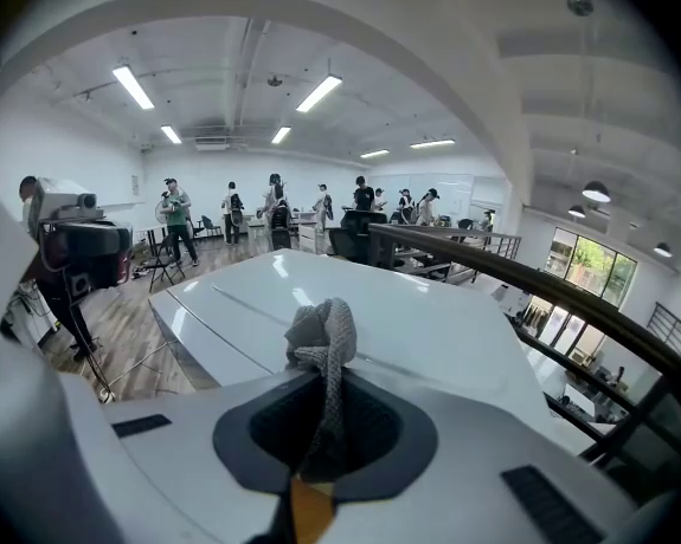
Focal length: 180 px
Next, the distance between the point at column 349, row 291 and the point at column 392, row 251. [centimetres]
Approximately 86.4 centimetres

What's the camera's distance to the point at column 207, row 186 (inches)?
Approximately 171.5 inches

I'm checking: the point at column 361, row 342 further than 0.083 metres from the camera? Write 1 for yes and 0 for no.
1

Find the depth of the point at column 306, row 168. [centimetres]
Approximately 547.2 centimetres

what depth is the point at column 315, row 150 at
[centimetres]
Approximately 533.3 centimetres

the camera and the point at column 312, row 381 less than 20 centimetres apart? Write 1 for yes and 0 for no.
1

